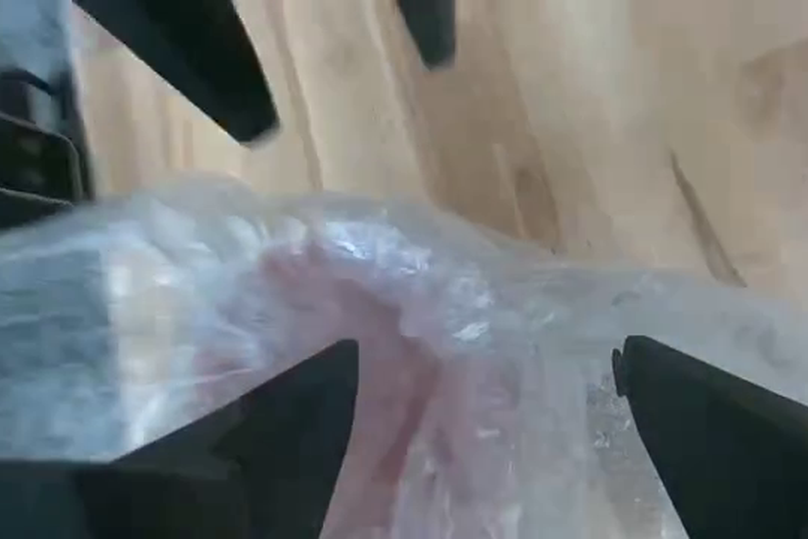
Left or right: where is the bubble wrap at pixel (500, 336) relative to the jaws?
Confirmed: right.
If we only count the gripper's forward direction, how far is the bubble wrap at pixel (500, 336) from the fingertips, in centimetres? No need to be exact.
Looks like 9 centimetres.
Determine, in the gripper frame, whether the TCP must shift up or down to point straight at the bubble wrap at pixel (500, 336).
The gripper should go down.
